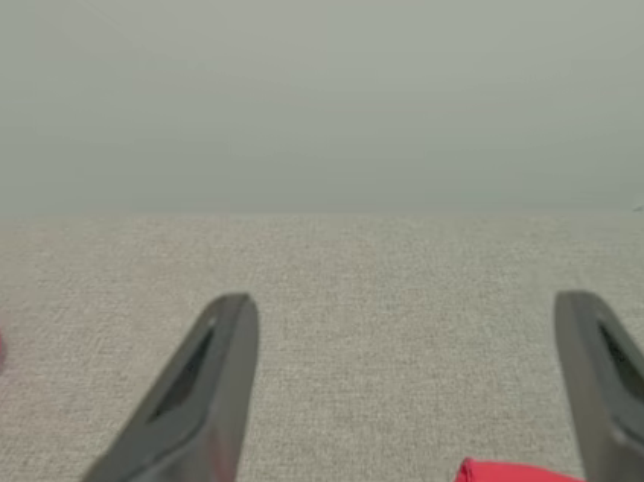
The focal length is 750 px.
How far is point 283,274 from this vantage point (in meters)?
0.398

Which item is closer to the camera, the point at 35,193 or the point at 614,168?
the point at 614,168

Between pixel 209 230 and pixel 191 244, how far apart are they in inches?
0.69

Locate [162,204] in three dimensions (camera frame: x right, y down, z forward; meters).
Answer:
(-0.164, -0.038, 0.808)

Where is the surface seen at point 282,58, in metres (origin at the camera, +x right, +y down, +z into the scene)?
(-0.036, -0.173, 0.725)

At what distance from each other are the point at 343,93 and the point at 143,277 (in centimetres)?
38.6

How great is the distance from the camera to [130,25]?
2.377 feet

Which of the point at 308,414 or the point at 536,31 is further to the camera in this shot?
the point at 536,31

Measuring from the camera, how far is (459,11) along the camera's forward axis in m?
0.692

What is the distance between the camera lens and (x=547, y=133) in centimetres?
73.8

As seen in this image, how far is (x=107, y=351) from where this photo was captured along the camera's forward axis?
344mm

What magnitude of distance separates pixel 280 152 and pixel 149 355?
1.495 feet

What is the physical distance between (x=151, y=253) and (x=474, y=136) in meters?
0.413

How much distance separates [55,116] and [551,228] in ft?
1.745

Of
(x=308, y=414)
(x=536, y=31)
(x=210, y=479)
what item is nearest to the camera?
(x=210, y=479)

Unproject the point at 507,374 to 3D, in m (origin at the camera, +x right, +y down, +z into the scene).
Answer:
(0.078, 0.056, 0.306)

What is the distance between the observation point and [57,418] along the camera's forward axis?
306mm

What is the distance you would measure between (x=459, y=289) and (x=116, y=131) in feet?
1.641

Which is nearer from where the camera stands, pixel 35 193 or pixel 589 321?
pixel 589 321

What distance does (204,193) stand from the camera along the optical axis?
2.619ft

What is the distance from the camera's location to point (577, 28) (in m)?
0.689

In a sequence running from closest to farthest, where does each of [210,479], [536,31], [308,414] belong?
[210,479]
[308,414]
[536,31]

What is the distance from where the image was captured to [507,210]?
766 millimetres
